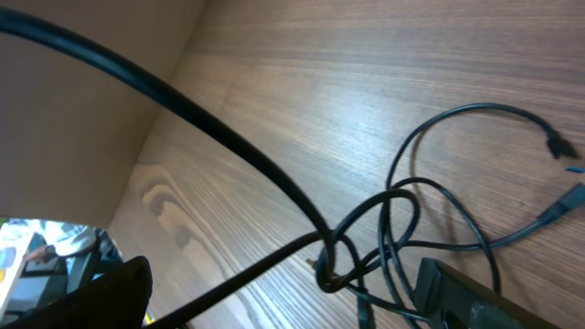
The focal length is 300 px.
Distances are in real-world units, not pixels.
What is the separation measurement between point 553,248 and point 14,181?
87.6 cm

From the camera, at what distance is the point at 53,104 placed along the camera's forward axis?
2.008ft

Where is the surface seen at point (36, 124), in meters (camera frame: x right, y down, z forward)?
(-0.522, -0.081, 0.604)

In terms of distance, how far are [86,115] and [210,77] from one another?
0.967ft

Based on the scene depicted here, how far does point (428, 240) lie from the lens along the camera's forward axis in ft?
0.995

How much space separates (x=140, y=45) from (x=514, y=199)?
0.753 metres

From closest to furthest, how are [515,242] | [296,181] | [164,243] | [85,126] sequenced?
1. [515,242]
2. [296,181]
3. [164,243]
4. [85,126]

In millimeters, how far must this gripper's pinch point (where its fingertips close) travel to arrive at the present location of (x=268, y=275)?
346

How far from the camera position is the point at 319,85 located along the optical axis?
444 mm

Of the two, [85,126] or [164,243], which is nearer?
[164,243]

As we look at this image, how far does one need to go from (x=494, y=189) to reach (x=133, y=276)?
1.013 feet

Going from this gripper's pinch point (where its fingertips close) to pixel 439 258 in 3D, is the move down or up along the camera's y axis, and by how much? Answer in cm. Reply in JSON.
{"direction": "down", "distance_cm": 5.9}

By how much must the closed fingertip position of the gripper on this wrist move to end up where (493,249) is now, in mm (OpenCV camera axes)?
(186, 43, 173)

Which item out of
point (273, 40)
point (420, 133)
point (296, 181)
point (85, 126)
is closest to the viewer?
point (420, 133)

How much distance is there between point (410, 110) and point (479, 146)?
85 mm

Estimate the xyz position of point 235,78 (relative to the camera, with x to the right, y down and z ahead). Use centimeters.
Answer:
(-10.6, -16.8, 58.1)

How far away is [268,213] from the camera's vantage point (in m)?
0.444

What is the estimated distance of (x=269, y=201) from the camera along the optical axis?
17.73 inches

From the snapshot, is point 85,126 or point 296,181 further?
point 85,126

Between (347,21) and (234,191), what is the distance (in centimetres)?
32.2

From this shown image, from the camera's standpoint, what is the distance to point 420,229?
0.311 m

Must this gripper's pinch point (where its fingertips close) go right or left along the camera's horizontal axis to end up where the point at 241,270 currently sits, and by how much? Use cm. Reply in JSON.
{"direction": "left", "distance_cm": 7.2}

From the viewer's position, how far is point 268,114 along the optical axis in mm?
497

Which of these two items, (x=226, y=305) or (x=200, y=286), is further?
(x=200, y=286)

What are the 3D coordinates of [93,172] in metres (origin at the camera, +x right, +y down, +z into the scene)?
(-0.470, 0.020, 0.705)

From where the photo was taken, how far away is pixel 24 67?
563 mm

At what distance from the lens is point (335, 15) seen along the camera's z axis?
1.505ft
